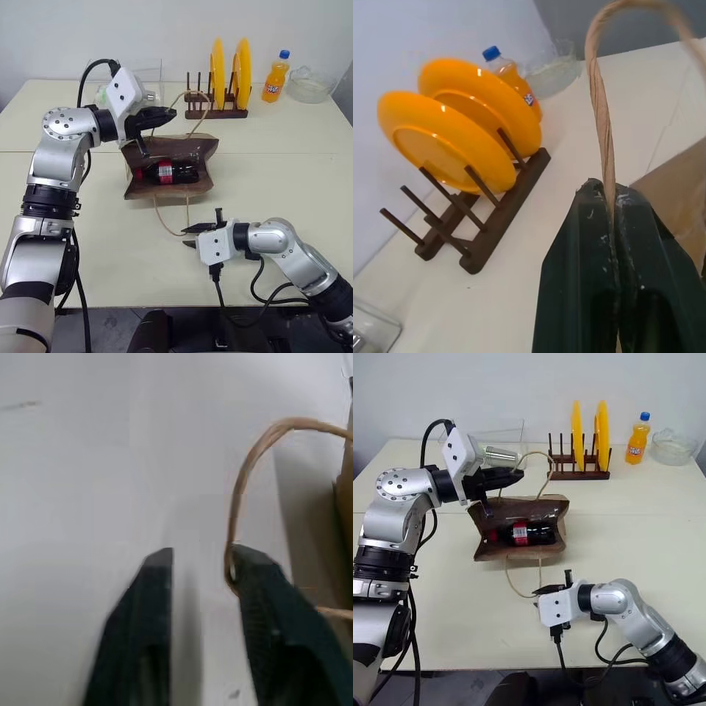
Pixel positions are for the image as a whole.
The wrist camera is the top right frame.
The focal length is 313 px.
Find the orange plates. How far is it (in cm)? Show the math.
Location: (452, 133)
Opposite edges: (378, 101), (511, 186)
Apparent size = √((511 - 378)² + (186 - 101)²) = 158 px
Physical size ≈ 18.0 cm
Distance = focal length × physical size / apparent size = 313 × 18.0 / 158 = 35.7 cm
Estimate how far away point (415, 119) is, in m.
0.333
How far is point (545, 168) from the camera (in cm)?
47.5
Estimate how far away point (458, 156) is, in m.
0.356
